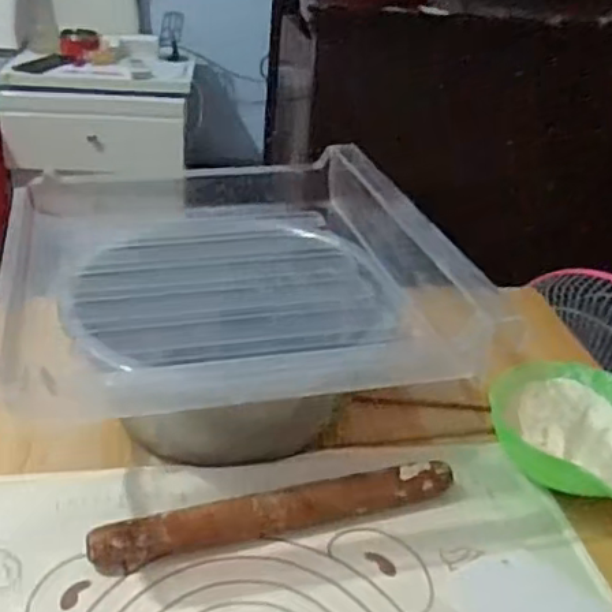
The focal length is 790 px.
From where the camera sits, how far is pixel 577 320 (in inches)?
40.17

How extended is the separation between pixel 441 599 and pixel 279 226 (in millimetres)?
409

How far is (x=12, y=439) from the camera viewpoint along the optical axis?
26.43 inches

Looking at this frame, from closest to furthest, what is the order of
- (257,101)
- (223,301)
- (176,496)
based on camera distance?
1. (176,496)
2. (223,301)
3. (257,101)

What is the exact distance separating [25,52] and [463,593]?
71.64 inches

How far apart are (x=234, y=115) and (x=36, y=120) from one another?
61.4cm

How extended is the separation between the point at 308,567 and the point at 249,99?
6.019 feet

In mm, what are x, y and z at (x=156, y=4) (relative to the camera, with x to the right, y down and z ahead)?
(-418, -841, 2127)

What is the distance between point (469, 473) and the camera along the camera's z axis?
2.281ft

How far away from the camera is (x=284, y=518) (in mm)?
612

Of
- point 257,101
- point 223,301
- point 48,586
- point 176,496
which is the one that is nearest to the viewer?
point 48,586

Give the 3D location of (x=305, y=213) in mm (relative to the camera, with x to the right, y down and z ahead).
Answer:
(-1, -102, 863)

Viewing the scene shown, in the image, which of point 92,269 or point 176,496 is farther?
point 92,269

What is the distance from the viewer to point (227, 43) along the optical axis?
85.86 inches

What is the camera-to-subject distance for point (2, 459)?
658 millimetres

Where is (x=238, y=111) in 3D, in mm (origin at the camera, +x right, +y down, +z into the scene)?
(-198, -570, 2263)

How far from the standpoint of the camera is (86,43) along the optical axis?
2019 mm

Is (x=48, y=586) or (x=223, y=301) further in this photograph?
(x=223, y=301)

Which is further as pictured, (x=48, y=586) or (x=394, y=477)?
(x=394, y=477)

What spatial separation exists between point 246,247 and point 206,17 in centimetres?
155.5

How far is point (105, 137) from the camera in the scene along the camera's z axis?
1878mm

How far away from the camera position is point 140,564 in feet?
1.896

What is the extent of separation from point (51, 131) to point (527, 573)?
161.7 centimetres
